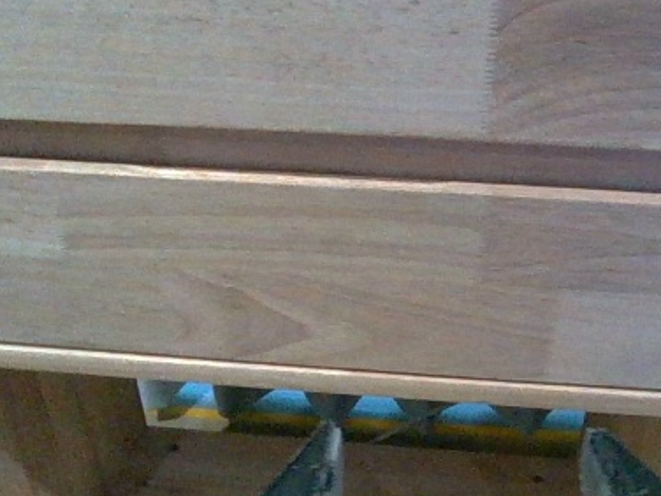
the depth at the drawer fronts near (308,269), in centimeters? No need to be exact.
That's 42 cm.
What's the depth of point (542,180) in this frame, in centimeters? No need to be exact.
Roughly 38 cm from the viewpoint.
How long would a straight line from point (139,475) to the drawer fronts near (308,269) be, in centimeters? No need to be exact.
About 53 cm.
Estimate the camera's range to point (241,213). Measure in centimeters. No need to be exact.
The camera is 41 cm from point (241,213).
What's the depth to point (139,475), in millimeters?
Point (139,475) sits about 836 mm away.
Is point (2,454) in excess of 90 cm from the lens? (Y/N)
N
